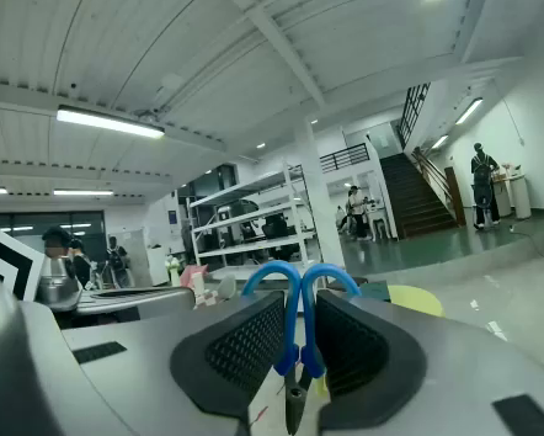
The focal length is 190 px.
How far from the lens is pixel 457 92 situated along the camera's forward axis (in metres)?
1.854

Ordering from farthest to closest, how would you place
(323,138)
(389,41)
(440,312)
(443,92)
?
(323,138)
(443,92)
(389,41)
(440,312)

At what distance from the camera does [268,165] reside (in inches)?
229.67

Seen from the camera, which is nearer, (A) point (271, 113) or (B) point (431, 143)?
(A) point (271, 113)

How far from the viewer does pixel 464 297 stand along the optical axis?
1232 millimetres

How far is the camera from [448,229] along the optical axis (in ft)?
8.746

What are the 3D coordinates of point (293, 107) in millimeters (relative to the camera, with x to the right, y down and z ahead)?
(272, -1588, 2389)

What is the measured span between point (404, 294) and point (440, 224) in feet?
11.487

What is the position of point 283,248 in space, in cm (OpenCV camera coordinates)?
(20.0, 53.8, 329.1)

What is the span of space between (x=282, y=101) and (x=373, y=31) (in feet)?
4.682

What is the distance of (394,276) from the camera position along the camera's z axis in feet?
6.498

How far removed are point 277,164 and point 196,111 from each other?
3.791 metres

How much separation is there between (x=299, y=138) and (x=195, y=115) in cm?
145.3

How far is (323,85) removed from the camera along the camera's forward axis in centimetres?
199.6

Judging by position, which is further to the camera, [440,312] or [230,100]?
[230,100]

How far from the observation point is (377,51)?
4.472ft

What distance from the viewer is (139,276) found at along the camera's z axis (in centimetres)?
440.7
